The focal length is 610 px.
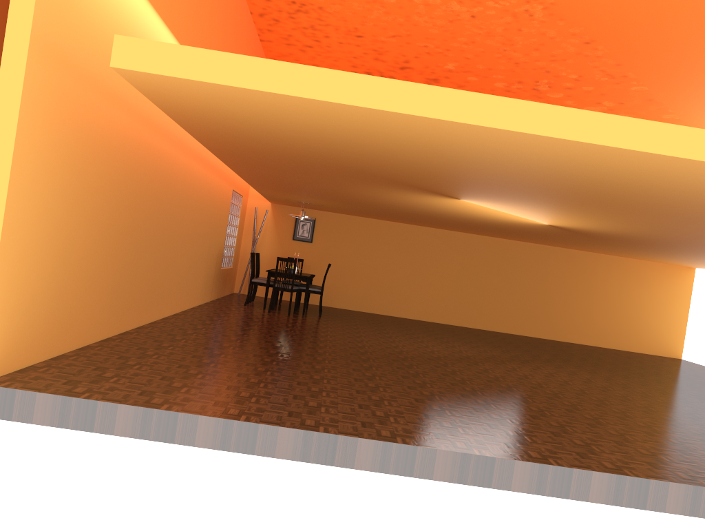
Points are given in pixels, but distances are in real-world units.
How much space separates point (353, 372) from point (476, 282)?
263 inches

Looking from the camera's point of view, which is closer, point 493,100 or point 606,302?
point 493,100

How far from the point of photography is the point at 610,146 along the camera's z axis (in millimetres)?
3224

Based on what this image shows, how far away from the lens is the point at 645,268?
11.3 meters

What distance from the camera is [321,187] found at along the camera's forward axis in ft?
23.7

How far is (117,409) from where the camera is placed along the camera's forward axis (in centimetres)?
316

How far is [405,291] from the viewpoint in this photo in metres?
11.2

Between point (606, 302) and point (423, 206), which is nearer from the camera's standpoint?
point (423, 206)

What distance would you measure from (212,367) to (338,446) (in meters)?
1.54

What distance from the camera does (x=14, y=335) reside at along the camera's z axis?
3429 mm

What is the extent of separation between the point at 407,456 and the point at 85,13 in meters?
3.20

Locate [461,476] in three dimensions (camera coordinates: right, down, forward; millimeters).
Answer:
(576, 1117, 3222)

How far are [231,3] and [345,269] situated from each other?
5.13m

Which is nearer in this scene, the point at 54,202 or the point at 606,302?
the point at 54,202

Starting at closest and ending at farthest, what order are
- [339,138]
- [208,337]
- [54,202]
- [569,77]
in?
[54,202], [339,138], [208,337], [569,77]

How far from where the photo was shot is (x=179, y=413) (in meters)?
3.17

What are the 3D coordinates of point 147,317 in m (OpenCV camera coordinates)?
(-1.99, 0.51, 5.94)

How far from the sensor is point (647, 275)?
11352 millimetres

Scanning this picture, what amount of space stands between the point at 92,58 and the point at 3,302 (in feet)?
5.41

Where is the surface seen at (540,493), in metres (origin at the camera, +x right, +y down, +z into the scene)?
(1.00, 1.21, 3.24)

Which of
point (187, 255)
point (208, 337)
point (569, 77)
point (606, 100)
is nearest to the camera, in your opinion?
point (208, 337)

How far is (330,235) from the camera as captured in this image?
11.2m

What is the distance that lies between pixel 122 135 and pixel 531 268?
27.8 ft
